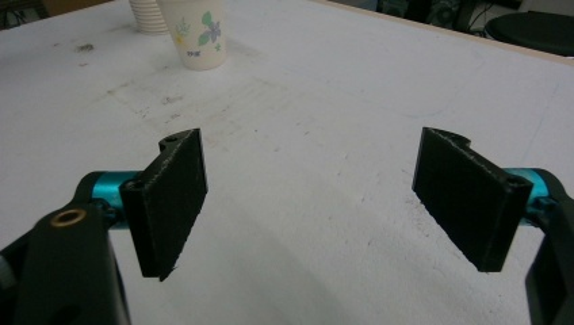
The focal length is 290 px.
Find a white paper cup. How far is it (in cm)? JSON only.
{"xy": [192, 16], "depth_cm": 29.4}
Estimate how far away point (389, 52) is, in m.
0.352
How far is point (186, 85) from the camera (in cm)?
31.5
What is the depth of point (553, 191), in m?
0.078
